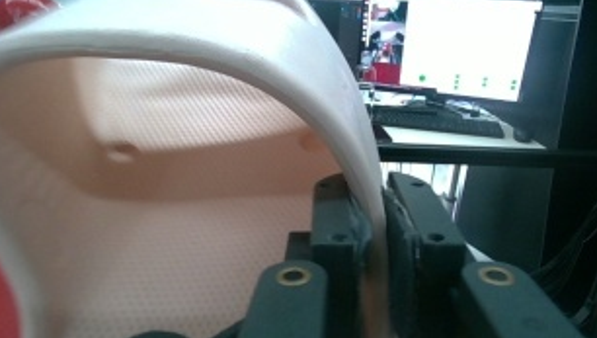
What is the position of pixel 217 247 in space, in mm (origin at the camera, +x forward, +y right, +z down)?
(161, -30, 29)

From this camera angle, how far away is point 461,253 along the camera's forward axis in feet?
0.250

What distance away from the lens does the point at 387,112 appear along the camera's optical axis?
4.978ft

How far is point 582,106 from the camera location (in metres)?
1.148

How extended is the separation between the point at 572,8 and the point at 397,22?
57.2 centimetres

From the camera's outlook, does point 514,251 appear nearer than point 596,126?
No

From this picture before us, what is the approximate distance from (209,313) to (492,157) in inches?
39.56

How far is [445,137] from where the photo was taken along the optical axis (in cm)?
129.9

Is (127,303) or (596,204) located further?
(596,204)

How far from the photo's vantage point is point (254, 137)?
0.602 ft

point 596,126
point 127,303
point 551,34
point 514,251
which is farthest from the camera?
point 514,251

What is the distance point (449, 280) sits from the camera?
0.253 feet

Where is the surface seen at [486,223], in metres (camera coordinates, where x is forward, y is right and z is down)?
(1.747, 0.807, 0.234)

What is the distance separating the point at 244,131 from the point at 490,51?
4.917 feet

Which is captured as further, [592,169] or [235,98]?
[592,169]

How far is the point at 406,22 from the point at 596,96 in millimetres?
675

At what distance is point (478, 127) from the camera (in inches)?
54.52

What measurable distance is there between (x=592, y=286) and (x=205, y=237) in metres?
1.502

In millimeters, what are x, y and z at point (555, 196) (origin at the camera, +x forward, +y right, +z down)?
(1296, 826, 87)

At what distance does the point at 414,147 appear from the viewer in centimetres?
101.4

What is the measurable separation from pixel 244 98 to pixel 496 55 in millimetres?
1496

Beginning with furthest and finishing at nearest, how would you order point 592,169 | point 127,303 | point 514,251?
point 514,251 > point 592,169 > point 127,303

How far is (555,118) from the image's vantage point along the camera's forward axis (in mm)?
1334
